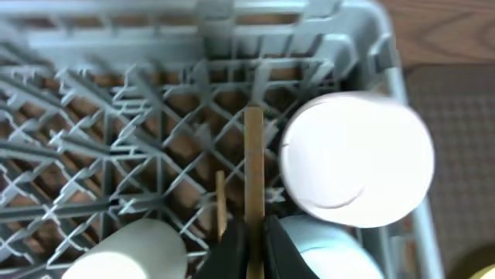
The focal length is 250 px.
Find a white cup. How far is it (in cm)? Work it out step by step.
Location: (358, 155)
Edge pixels: (356, 91), (356, 225)
Size in pixels = 225 − 91 = 134 px
Actual size ≈ 9.8 cm
Depth = focal length × actual size / size in pixels = 250 × 9.8 / 134 = 18.3 cm
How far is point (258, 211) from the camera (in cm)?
8.9
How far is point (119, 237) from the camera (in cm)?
17.2
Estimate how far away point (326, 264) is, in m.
0.17
